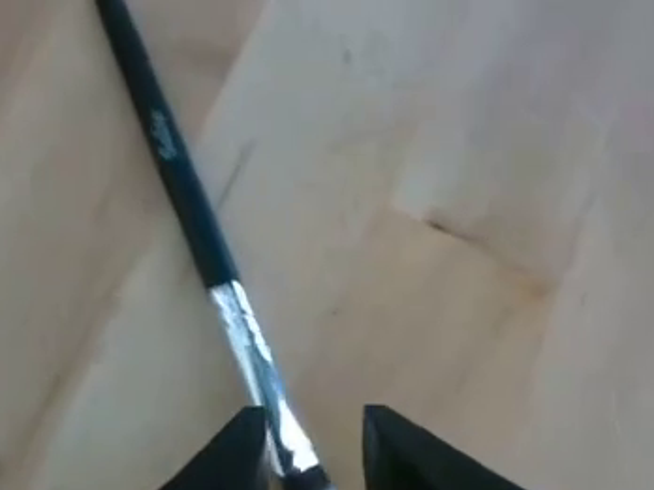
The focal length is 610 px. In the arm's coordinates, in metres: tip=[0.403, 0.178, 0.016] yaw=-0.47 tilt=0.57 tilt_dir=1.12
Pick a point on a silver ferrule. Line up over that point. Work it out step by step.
Silver ferrule: at (294, 453)
Where the gripper would land: (318, 440)
Gap right in the picture ≈ -0.005 m
Gap up in the picture ≈ -0.004 m
Picture right, in the arm's axes = (cos(yaw), sin(yaw)) = (cos(-0.47), sin(-0.47)) = (0.892, -0.453)
Picture up, in the arm's axes = (-sin(yaw), cos(yaw)) = (0.453, 0.892)
Move = gap right · picture right + gap up · picture up = -0.005 · (0.892, -0.453) + (-0.004) · (0.453, 0.892) = (-0.006, -0.001) m
Goal = tip + move = (0.403, 0.178) + (-0.006, -0.001) = (0.397, 0.177) m
Length of the move = √((-0.006)² + (-0.001)²) = 0.006 m
Already lined up (within 0.02 m)? 0.006 < 0.02, so yes
